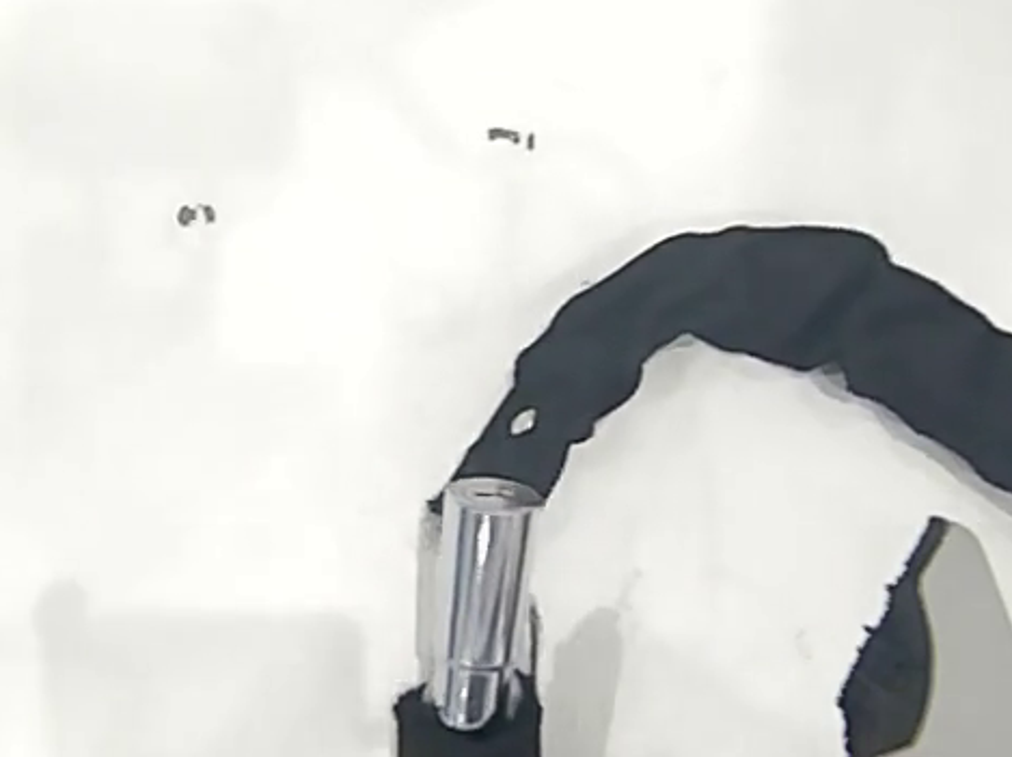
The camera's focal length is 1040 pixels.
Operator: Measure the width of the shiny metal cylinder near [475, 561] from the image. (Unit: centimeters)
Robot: 2.1
